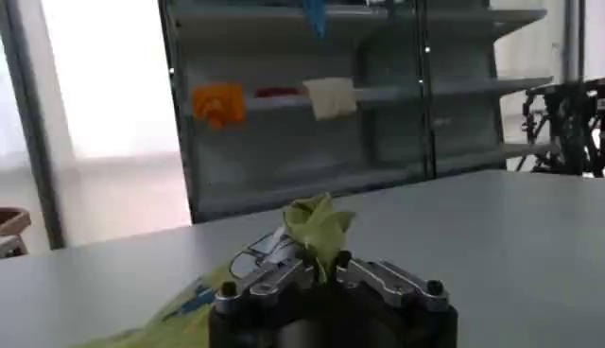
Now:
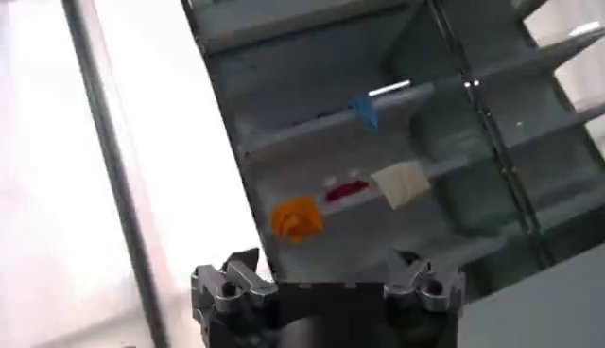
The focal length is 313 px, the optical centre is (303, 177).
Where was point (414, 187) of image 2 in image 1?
[341, 104]
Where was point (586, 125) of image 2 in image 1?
[500, 100]
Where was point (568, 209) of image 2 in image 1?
[462, 160]
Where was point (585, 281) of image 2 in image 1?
[447, 188]
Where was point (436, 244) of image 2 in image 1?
[348, 168]
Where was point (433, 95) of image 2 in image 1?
[386, 25]
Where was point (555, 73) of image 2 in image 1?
[495, 43]
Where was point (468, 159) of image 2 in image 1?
[397, 93]
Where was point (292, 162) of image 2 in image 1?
[229, 53]
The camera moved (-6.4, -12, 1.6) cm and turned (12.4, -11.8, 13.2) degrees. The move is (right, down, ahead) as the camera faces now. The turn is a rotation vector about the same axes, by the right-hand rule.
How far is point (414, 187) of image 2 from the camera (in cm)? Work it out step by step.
Match in image 1: (341, 104)
Lens distortion: small
Corrected for the turn = (341, 104) rotated by (-12.4, 11.8, -13.2) degrees = (396, 157)
Shift in y = 157 - 187 = -30 px
Pixels from centre = 157 - 177 = -20 px
Depth = (focal length * move down - pixels from centre * move ahead) / shift = (313 * (-12) - (-20) * 1.6) / (-30) = (-3756 - (-32)) / (-30) = -3724 / (-30) = 124.1 cm
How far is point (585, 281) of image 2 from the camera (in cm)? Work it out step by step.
Match in image 1: (447, 188)
Lens distortion: small
Corrected for the turn = (447, 188) rotated by (-12.4, 11.8, -13.2) degrees = (545, 216)
Shift in y = 216 - 281 = -65 px
Pixels from centre = 216 - 177 = 39 px
Depth = (focal length * move down - pixels from centre * move ahead) / shift = (313 * (-12) - 39 * 1.6) / (-65) = (-3756 - 62.4) / (-65) = -3818.4 / (-65) = 58.7 cm
